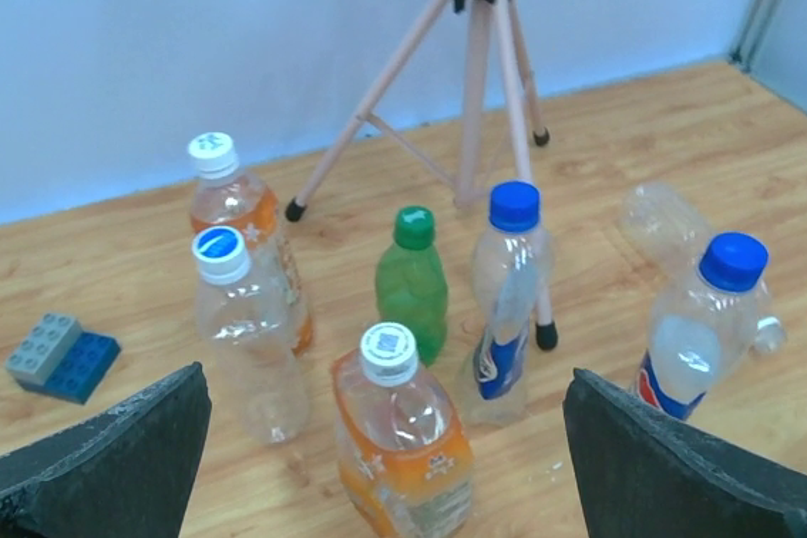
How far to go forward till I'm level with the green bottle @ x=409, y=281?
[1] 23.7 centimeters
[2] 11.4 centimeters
[1] 23.7 centimeters

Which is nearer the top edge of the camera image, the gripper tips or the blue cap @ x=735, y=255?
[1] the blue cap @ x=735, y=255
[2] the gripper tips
[1] the blue cap @ x=735, y=255

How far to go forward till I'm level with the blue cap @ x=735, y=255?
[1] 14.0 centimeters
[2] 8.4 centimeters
[1] 14.0 centimeters

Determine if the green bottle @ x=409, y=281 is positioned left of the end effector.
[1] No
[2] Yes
[1] No

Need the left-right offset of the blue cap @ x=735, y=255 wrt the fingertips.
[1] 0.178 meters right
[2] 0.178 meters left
[1] 0.178 meters right

